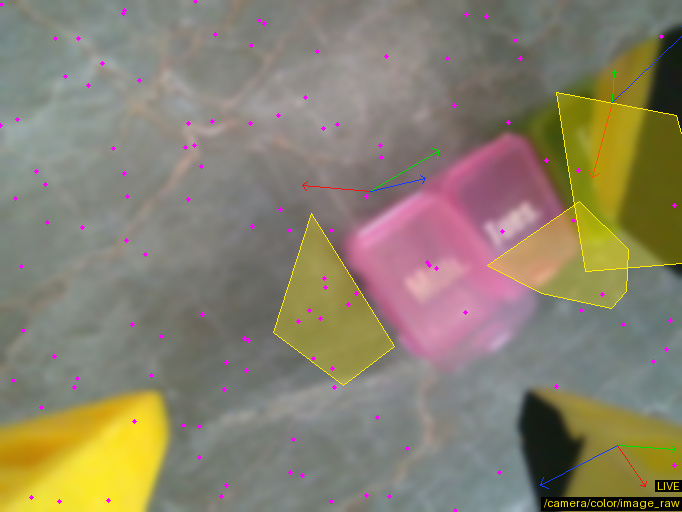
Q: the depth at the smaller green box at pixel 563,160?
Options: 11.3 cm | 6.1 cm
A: 11.3 cm
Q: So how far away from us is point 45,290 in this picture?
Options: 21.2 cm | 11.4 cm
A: 11.4 cm
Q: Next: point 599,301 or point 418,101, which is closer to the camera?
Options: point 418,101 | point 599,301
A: point 418,101
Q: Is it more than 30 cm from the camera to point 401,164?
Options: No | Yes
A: No
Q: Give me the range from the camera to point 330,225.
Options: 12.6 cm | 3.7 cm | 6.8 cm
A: 12.6 cm
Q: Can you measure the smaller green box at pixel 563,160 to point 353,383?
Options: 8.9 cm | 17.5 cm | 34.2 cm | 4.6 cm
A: 8.9 cm
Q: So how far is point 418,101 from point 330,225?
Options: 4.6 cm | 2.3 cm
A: 4.6 cm
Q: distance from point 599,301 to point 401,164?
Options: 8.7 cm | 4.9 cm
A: 8.7 cm
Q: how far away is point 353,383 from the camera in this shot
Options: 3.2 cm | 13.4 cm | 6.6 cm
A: 13.4 cm
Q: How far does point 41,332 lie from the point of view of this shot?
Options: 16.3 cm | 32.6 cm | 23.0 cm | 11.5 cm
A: 11.5 cm
